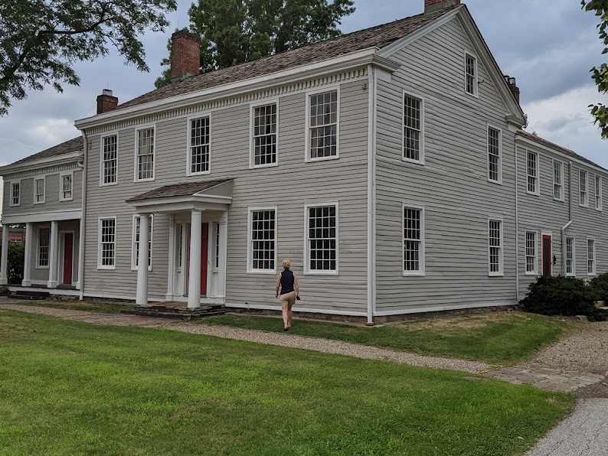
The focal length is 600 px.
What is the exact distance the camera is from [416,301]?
1602cm

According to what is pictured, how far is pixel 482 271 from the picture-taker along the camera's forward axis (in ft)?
62.9

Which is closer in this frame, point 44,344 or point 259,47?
point 44,344

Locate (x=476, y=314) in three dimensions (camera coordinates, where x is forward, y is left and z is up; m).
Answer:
(18.22, -5.15, -2.57)

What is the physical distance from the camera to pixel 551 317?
62.4 ft

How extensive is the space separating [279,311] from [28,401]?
10298 millimetres

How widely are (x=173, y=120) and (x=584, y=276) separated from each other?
1948 centimetres

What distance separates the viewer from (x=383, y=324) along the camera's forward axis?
1456 centimetres

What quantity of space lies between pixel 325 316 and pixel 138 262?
6.46 m

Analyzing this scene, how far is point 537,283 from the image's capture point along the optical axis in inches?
817

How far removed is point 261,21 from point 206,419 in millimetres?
35793

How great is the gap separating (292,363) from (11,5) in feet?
73.4

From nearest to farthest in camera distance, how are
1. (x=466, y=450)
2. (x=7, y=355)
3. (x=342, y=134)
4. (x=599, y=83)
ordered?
(x=466, y=450), (x=599, y=83), (x=7, y=355), (x=342, y=134)

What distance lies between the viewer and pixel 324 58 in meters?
15.9

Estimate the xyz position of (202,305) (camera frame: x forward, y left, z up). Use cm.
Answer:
(1722, 293, -224)

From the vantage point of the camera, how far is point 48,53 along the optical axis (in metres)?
27.6

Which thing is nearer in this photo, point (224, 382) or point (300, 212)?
point (224, 382)

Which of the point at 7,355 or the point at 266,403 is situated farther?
the point at 7,355

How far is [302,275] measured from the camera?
15834 mm

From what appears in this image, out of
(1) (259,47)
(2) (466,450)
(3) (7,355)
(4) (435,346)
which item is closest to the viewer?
(2) (466,450)

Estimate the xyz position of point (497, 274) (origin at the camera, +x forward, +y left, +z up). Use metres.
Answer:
(20.03, -6.34, -1.52)

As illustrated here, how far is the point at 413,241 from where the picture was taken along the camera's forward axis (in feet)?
53.0

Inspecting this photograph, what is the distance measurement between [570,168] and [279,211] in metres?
16.2
